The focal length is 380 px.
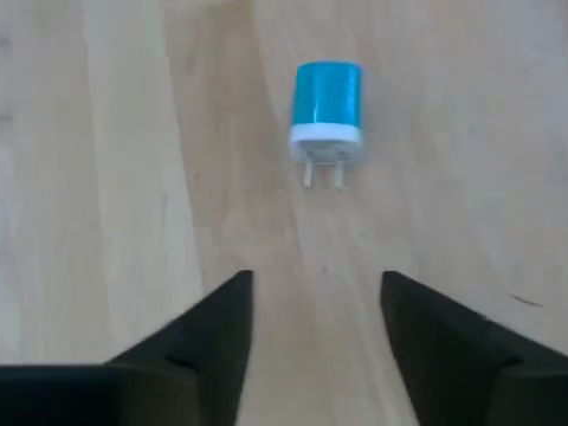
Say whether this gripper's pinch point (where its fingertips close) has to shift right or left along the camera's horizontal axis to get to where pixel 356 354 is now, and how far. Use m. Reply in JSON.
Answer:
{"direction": "right", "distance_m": 0.020}

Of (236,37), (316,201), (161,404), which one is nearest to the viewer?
(161,404)

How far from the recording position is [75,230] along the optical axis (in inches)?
7.30

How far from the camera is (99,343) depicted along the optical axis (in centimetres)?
17.3

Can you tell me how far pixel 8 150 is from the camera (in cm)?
20.0

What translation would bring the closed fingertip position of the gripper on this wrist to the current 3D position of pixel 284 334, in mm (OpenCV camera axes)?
(-9, 31, 52)

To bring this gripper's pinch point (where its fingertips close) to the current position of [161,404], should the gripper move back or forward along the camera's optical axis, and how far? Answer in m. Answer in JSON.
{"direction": "back", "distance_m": 0.064}

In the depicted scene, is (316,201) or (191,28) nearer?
(316,201)

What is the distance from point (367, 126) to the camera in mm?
173

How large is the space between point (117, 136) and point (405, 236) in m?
0.146

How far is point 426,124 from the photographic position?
0.553 ft

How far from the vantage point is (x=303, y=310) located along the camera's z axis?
0.162 meters

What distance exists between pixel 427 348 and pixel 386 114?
119 mm

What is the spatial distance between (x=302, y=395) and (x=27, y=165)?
17.7 cm

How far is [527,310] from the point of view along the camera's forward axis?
14.9 centimetres

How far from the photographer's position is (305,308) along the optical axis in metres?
0.162

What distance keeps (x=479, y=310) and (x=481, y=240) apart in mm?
28

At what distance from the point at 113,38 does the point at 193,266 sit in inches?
5.16

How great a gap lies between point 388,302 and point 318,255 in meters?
0.066

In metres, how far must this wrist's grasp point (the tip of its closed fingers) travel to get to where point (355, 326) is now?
0.058

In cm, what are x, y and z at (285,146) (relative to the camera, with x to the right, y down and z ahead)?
(0.1, -3.1, 17.7)

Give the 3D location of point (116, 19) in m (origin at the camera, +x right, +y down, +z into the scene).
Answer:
(-0.090, -0.104, 0.205)

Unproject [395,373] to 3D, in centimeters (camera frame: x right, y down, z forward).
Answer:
(4.5, 6.4, 15.2)

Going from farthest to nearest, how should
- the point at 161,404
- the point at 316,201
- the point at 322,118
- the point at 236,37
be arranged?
the point at 236,37 > the point at 316,201 > the point at 322,118 > the point at 161,404

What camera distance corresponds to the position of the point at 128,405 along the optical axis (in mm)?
38

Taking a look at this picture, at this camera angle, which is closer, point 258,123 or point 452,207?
point 452,207

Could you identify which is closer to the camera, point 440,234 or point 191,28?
point 440,234
